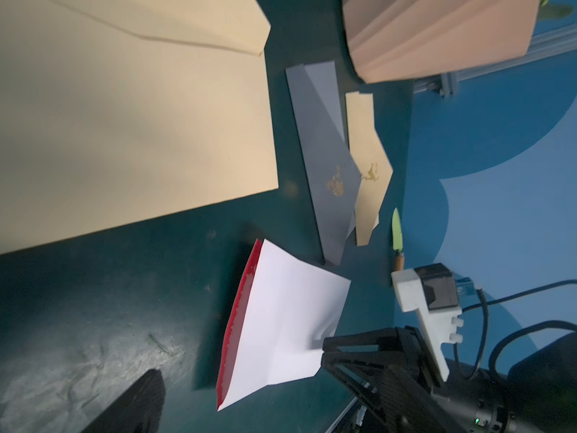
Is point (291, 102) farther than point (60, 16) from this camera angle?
Yes

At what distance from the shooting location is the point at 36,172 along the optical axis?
10.0cm

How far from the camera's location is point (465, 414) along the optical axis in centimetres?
20.8

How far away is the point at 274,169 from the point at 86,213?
0.149 m

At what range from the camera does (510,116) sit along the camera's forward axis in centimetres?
60.0

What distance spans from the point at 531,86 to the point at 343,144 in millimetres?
604

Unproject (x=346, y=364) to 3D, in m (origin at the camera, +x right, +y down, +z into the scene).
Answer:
(0.059, 0.142, 0.244)

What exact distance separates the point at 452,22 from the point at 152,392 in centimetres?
37.7

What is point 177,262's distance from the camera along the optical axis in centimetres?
15.4

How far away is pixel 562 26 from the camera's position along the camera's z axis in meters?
0.550

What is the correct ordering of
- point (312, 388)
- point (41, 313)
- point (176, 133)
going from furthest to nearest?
point (312, 388)
point (176, 133)
point (41, 313)

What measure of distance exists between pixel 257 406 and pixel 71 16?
0.957 ft

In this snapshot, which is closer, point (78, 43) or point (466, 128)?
point (78, 43)

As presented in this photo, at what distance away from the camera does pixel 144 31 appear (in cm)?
13.3

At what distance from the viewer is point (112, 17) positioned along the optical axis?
0.121m

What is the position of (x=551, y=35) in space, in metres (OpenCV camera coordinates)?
(0.540, -0.349, 0.560)

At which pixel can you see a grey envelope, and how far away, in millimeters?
(324, 169), 272 millimeters

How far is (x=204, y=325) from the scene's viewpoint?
0.173 meters
